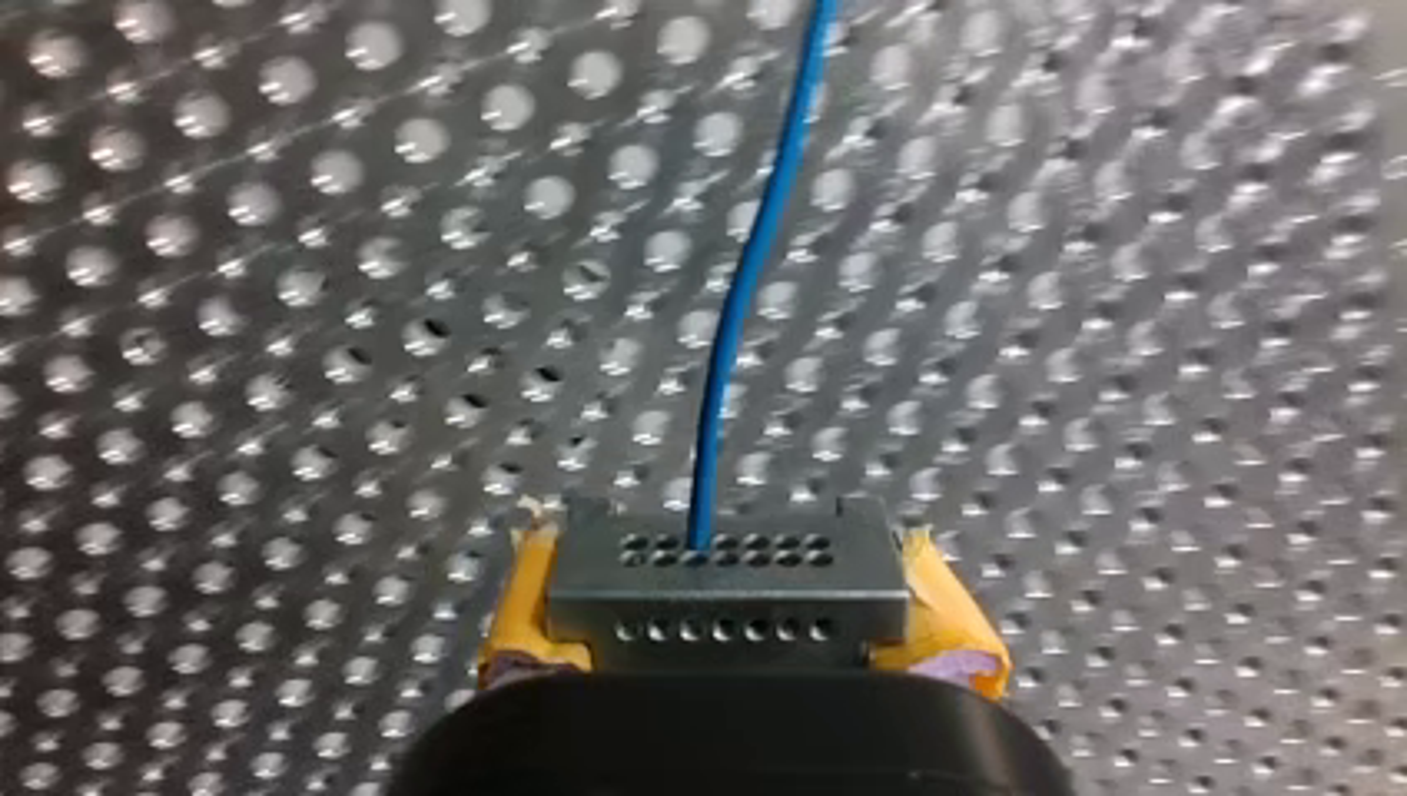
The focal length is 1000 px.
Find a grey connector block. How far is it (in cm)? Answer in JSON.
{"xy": [784, 601], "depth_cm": 11.1}
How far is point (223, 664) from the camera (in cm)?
26.9
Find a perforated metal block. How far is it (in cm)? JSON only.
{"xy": [373, 210], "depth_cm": 22.0}
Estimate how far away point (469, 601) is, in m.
0.264
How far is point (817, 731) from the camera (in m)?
0.080
